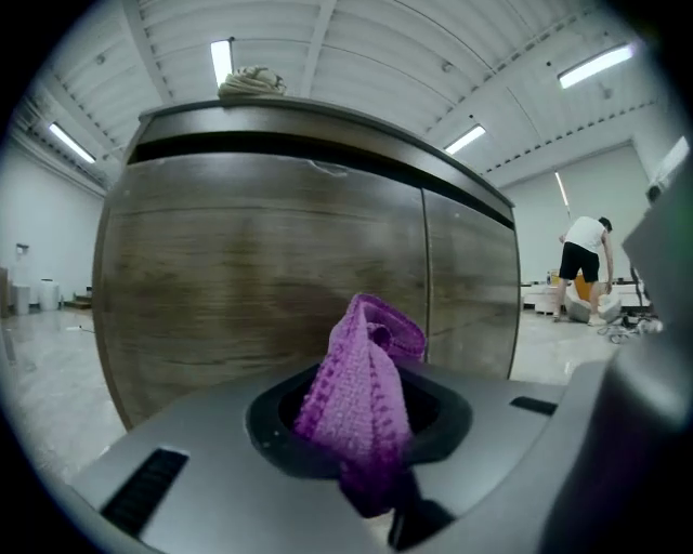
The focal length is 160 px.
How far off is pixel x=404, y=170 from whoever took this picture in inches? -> 7.6 inches
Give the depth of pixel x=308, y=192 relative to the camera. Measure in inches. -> 5.7 inches
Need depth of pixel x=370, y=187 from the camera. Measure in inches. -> 6.7 inches
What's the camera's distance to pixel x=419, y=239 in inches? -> 7.6 inches
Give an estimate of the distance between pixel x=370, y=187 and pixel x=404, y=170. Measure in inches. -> 2.8 inches
